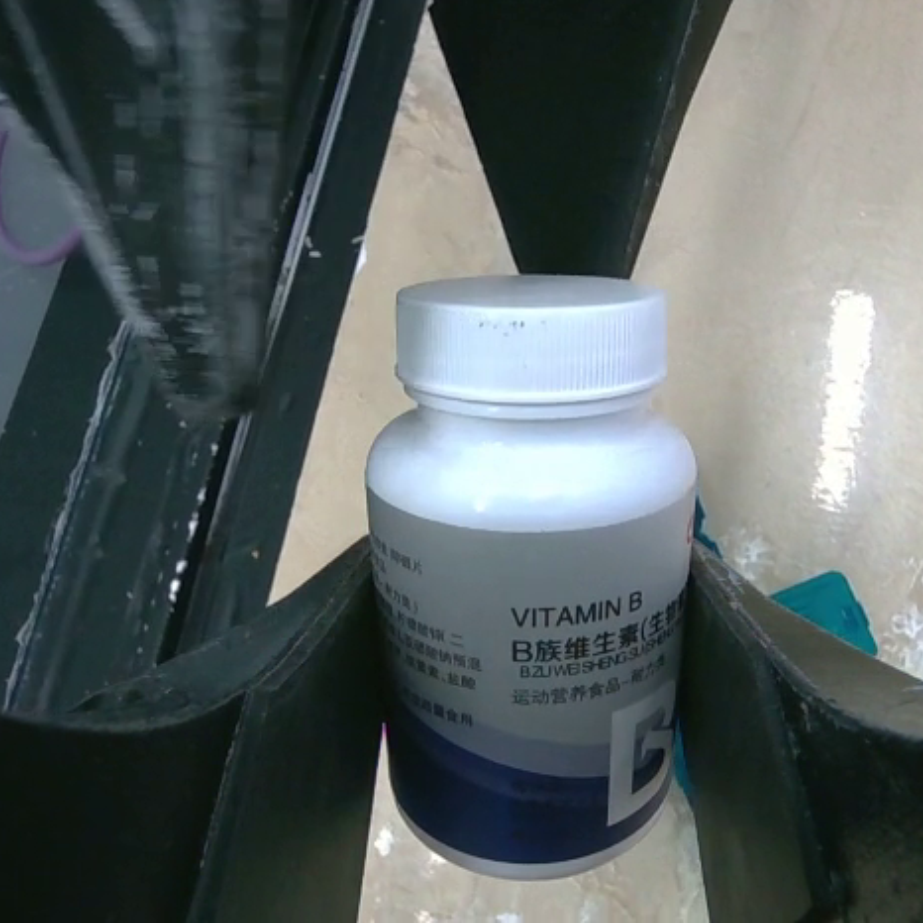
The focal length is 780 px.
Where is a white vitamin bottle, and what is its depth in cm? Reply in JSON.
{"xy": [531, 496], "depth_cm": 9.9}
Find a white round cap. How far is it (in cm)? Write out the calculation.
Position in the image: (500, 339)
Edge pixels: (397, 339), (664, 339)
Apparent span = 664 - 397 = 267 px
Physical span ≈ 3.6 cm
Distance from the camera = focal length * physical span / apparent span = 780 * 3.6 / 267 = 10.5 cm
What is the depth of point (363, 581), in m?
0.12
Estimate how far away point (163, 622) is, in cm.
32.3
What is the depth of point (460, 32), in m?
0.13
